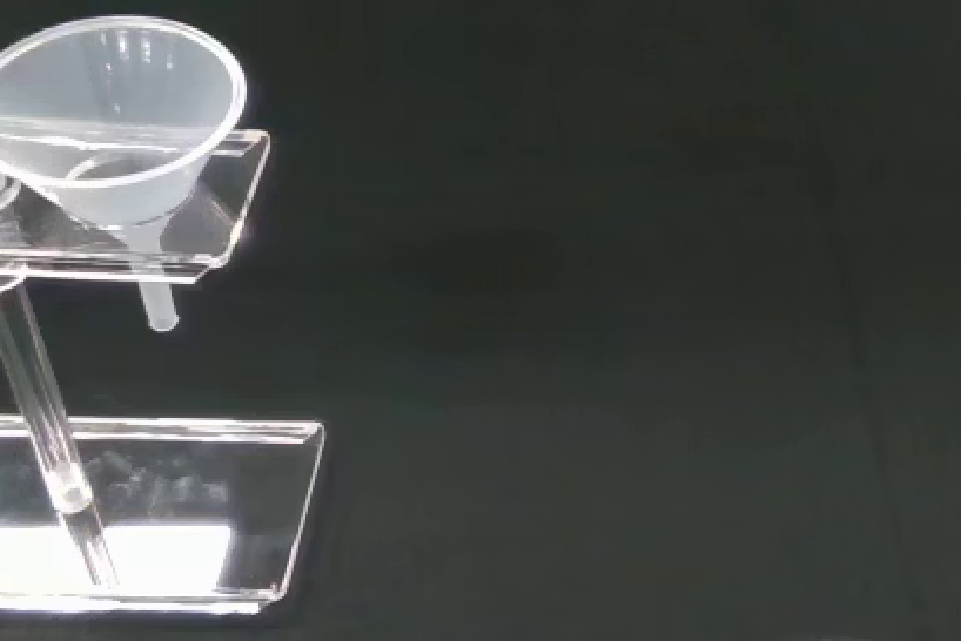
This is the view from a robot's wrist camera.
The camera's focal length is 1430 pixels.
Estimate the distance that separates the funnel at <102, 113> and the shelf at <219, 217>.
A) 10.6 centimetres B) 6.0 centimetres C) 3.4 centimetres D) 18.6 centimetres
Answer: B
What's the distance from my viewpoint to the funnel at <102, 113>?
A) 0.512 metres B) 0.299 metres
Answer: A
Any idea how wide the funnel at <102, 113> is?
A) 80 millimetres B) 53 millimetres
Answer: A
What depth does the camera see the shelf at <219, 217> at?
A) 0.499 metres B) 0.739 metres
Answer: A
